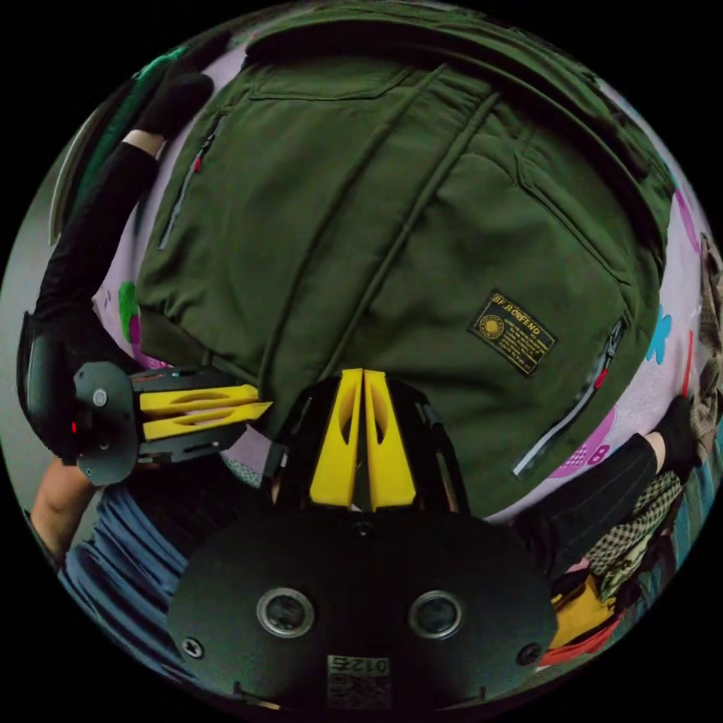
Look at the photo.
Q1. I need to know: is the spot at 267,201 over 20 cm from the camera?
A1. no

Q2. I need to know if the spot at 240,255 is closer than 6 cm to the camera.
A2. no

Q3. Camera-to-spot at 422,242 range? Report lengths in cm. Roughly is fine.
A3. about 9 cm

